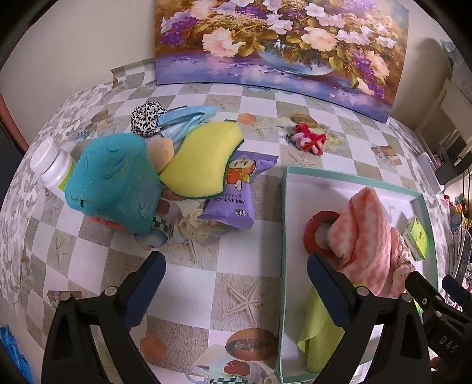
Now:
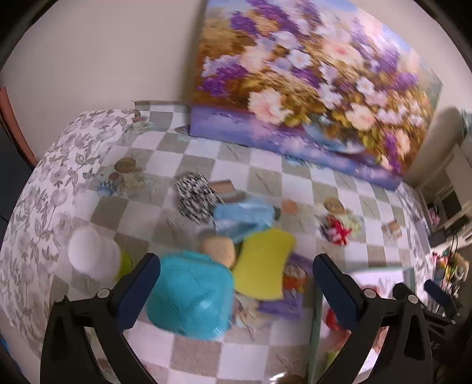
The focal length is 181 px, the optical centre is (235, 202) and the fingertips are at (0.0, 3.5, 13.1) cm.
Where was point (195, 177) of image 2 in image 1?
[150, 104]
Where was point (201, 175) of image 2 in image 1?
[156, 102]
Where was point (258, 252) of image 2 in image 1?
[196, 142]
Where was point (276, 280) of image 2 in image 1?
[213, 168]
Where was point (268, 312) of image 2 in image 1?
[211, 219]
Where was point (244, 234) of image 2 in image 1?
[186, 133]
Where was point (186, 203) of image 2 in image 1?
[137, 122]
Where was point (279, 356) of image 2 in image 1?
[233, 292]
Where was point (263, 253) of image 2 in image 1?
[200, 142]
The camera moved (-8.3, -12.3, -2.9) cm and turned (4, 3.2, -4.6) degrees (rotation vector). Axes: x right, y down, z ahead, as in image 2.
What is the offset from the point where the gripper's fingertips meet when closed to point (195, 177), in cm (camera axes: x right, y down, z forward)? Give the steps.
Match in image 1: (150, 104)
Lens distortion: too large to triangulate
Estimated depth: about 28.5 cm
Right of the camera = (x - centre x) * depth / focal length = (195 - 235) * 28.5 / 181 = -6.3 cm
Down from the camera = (y - centre y) * depth / focal length = (177 - 202) * 28.5 / 181 = -3.9 cm
Offset = (right, down, depth) - fingertips = (-6.3, -3.9, 28.5) - (0.0, 3.5, 13.1) = (-6.3, -7.4, 15.4) cm
Would closing now pinch that exact spot? no
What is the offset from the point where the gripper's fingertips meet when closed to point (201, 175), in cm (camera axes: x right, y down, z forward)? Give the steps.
Match in image 1: (156, 102)
Lens distortion: too large to triangulate
Estimated depth: about 29.3 cm
Right of the camera: about -5.6 cm
Down from the camera: about -4.5 cm
Offset = (right, down, depth) - fingertips = (-5.6, -4.5, 29.3) - (0.0, 3.5, 13.1) = (-5.6, -8.0, 16.2) cm
Would closing now pinch that exact spot? no
